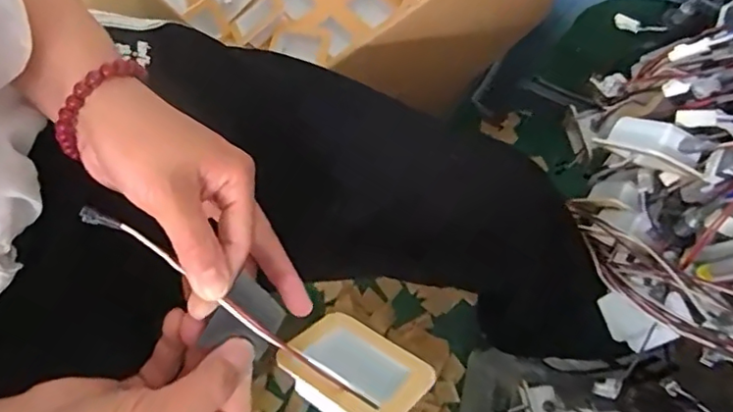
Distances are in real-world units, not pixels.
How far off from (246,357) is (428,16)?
0.37 meters

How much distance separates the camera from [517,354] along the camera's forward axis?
79.7 centimetres

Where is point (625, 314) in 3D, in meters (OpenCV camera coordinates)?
(0.228, 0.095, 0.534)

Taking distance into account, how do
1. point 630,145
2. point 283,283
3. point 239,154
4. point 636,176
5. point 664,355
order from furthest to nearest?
point 664,355 > point 636,176 > point 630,145 > point 283,283 > point 239,154

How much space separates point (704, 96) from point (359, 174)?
0.892 feet

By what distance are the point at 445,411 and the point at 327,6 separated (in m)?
0.62

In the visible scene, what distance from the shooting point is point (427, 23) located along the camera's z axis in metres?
0.55

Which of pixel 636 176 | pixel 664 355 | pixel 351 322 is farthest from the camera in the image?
pixel 664 355

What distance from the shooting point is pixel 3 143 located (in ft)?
0.95

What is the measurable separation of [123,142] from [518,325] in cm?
62.0

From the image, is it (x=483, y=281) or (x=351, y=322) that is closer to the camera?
(x=351, y=322)

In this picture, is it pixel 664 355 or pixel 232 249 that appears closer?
pixel 232 249

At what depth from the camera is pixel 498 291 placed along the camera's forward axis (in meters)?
0.77

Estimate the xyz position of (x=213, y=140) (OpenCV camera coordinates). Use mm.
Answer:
(-81, -35, 304)

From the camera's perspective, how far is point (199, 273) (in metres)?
0.28

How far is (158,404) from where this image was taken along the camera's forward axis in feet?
0.85

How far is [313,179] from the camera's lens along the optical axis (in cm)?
44.9

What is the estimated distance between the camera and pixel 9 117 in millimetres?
299

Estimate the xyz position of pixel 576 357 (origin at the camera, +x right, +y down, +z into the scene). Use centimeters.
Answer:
(26.1, 18.8, 75.6)

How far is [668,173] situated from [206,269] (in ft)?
1.33

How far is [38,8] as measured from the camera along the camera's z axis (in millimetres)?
286

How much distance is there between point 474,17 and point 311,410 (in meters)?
0.63

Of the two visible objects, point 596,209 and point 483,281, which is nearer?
point 596,209
